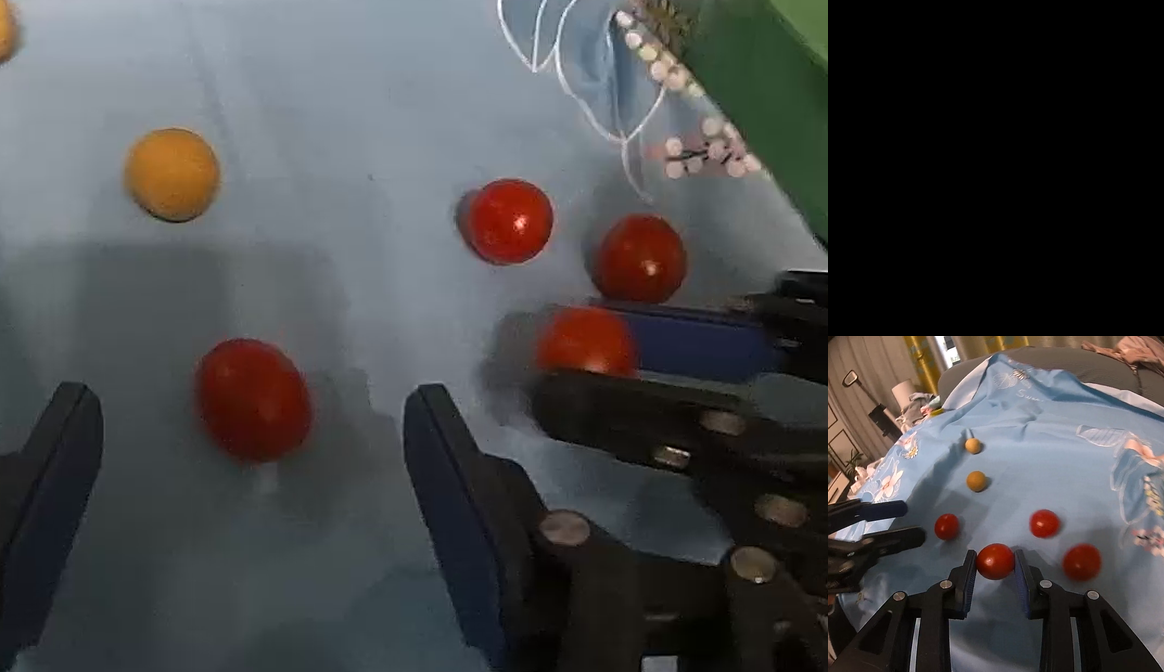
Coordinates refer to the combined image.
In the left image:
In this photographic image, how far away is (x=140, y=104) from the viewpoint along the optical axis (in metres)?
0.192

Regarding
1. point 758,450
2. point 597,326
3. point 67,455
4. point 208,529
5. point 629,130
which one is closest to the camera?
point 67,455

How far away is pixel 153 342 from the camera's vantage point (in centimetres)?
15.9

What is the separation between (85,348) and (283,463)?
0.187 ft

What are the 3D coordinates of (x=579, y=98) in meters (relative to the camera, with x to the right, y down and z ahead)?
(0.076, -0.100, 0.273)

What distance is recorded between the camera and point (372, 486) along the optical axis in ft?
0.533

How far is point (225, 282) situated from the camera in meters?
0.175

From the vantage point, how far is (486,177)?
229 mm

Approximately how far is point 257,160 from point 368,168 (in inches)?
1.45

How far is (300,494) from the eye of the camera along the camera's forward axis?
0.509 ft

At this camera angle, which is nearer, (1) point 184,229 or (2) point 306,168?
(1) point 184,229

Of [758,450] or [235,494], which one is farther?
[235,494]

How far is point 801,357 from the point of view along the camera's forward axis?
163 millimetres

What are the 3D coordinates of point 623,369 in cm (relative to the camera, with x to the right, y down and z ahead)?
(5.4, 1.0, 16.6)

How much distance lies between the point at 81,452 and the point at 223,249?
0.092 m

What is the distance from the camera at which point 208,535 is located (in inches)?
5.61

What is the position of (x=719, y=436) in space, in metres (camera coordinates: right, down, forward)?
(0.063, 0.022, 0.125)

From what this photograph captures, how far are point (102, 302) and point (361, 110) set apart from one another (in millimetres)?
116

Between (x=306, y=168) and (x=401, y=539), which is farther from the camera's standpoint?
(x=306, y=168)

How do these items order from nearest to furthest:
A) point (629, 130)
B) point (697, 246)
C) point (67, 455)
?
point (67, 455) < point (697, 246) < point (629, 130)

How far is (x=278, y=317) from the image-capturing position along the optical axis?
0.176 meters

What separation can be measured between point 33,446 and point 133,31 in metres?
0.178

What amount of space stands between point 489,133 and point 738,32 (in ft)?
0.460
